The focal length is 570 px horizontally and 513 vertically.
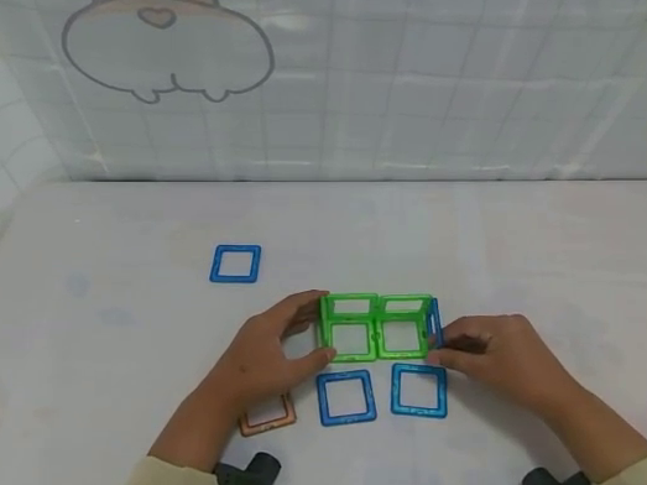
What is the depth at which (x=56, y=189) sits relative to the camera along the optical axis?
778mm

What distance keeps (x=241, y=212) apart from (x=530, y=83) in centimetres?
39.0

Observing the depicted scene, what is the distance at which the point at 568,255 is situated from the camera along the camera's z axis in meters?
0.68

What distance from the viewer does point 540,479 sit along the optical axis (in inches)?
20.98

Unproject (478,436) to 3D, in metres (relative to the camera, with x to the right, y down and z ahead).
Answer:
(0.149, 0.203, 0.576)

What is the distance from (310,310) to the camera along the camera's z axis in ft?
2.03

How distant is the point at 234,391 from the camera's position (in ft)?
1.78

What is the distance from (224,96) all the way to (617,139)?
47.5 cm

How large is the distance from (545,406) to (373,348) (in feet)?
0.61

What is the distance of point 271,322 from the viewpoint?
1.893 ft

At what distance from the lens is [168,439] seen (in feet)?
1.71

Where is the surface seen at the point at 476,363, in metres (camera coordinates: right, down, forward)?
(0.143, 0.123, 0.553)

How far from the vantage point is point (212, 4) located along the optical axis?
1.647 feet

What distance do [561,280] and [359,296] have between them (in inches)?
9.35

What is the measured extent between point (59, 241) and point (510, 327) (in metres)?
0.54

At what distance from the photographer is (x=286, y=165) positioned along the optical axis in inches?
29.02

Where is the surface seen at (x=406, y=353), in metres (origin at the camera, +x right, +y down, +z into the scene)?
(0.087, 0.127, 0.621)

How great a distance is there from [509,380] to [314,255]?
0.27 metres
